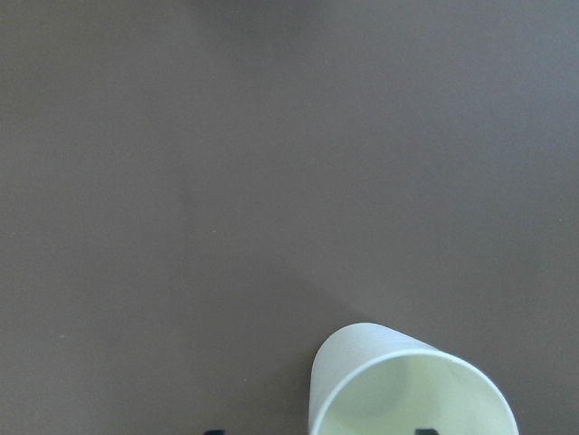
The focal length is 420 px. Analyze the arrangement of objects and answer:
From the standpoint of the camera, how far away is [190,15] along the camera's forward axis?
0.740 feet

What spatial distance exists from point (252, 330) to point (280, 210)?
0.066m

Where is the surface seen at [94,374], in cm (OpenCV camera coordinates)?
(-10.3, 8.1, 22.1)

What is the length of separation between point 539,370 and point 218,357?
17.9 centimetres

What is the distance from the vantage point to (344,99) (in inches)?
9.07

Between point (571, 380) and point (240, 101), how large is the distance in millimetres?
241

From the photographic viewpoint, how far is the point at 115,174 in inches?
8.77

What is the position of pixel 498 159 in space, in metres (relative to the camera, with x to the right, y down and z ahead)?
(0.116, -0.034, 0.235)

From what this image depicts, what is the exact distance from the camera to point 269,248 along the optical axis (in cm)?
22.7

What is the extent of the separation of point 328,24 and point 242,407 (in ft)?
0.698

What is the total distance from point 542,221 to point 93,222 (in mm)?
246

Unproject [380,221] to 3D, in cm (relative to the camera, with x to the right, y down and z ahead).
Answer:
(5.0, 0.1, 23.1)

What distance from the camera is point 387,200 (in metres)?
0.231

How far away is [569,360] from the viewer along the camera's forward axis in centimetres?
23.6

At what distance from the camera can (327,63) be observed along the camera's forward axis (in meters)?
0.230

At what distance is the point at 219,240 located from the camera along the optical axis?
0.226m

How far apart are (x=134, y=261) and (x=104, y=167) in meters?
0.052

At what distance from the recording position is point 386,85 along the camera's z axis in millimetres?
232
